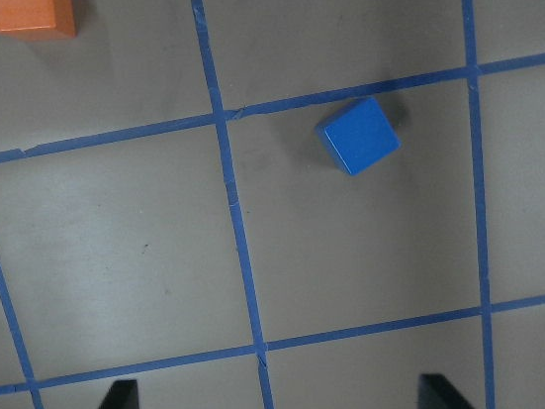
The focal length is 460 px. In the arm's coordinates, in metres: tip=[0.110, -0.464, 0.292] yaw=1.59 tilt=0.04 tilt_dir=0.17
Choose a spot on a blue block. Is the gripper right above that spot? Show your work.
Blue block: pixel (356, 136)
Going straight down, the gripper lands at: (252, 232)
Gap right in the picture: about 0.089 m
Gap up in the picture: about 0.090 m
Picture right, in the arm's axes = (cos(yaw), sin(yaw)) = (cos(1.59), sin(1.59)) = (-0.019, 1.000)
Picture up, in the arm's axes = (-sin(yaw), cos(yaw)) = (-1.000, -0.019)
Move = gap right * picture right + gap up * picture up = 0.089 * (-0.019, 1.000) + 0.090 * (-1.000, -0.019) = (-0.092, 0.087) m
New position = tip + move = (0.110, -0.464) + (-0.092, 0.087) = (0.018, -0.377) m
Length of the move = sqrt((-0.092)^2 + 0.087^2) = 0.127 m
Lined up (within 0.02 m)? 0.127 >= 0.02, so no
